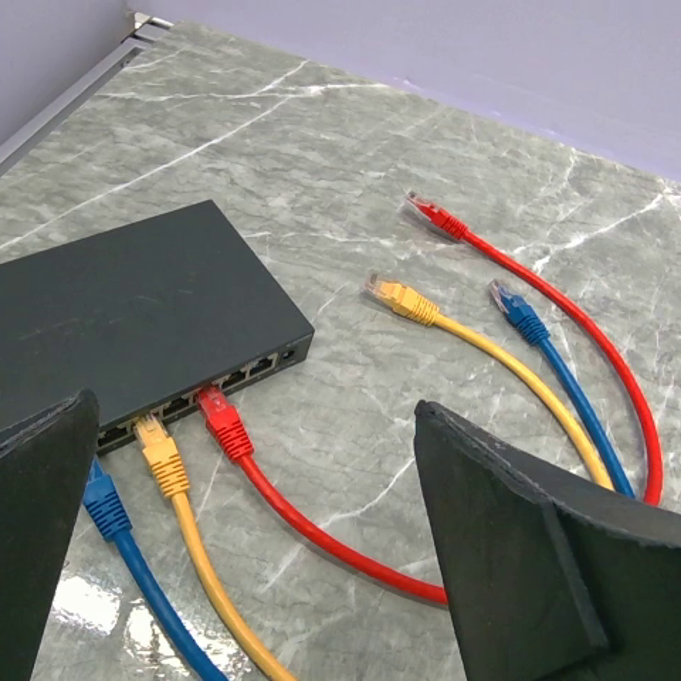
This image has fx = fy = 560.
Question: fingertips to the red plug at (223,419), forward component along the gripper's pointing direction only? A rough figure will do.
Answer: 4cm.

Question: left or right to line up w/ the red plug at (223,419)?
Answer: Left.

